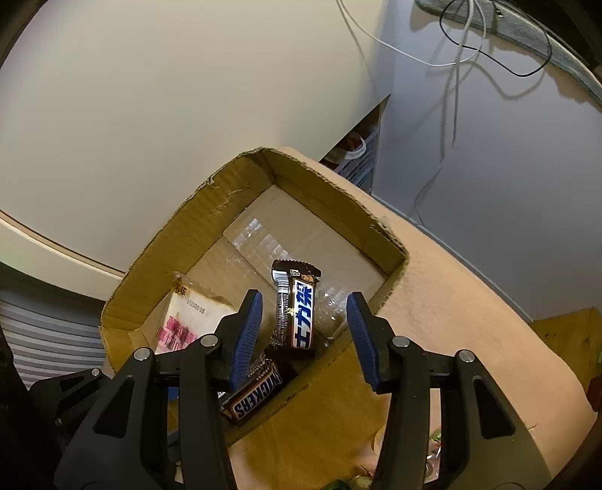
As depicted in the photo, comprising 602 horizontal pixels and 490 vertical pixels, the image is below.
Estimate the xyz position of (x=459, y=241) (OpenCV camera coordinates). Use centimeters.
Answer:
(55.5, 1.1, 69.1)

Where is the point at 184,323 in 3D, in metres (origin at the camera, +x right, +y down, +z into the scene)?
(-0.102, 0.072, 0.170)

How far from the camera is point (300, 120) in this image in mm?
313

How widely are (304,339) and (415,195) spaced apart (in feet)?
2.302

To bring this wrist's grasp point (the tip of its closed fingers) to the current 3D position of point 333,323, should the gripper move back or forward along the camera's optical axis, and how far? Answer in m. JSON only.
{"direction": "forward", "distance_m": 0.058}

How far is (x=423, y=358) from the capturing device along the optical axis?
0.204 feet

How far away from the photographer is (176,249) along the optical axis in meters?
0.205

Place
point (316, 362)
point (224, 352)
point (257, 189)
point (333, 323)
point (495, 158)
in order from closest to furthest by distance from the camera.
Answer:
point (224, 352)
point (316, 362)
point (333, 323)
point (257, 189)
point (495, 158)

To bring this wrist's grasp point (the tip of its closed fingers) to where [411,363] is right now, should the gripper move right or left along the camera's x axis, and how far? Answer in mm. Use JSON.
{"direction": "right", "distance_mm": 33}

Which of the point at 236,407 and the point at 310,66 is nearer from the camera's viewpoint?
the point at 236,407

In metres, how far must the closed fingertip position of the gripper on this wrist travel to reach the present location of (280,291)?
0.051

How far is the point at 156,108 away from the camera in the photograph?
0.149 meters

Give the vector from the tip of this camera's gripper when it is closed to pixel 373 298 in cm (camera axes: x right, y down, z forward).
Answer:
(5.7, 1.4, 5.7)

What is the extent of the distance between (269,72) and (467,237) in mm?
755

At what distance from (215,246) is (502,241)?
2.470 ft

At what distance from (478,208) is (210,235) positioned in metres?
0.670

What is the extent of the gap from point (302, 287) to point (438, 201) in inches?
25.69

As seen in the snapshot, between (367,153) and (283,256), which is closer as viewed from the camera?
(283,256)

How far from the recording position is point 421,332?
0.564 feet

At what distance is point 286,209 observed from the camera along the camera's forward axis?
0.234 metres

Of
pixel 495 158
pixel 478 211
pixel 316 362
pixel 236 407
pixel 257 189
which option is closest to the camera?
pixel 236 407

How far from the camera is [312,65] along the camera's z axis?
0.252m

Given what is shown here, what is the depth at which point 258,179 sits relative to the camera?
23.0 cm

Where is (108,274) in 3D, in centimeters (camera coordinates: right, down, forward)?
(-21.9, 4.0, 18.9)

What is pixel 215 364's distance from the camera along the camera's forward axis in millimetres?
65

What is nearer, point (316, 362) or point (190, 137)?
point (316, 362)

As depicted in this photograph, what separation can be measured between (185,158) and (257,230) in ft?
0.356
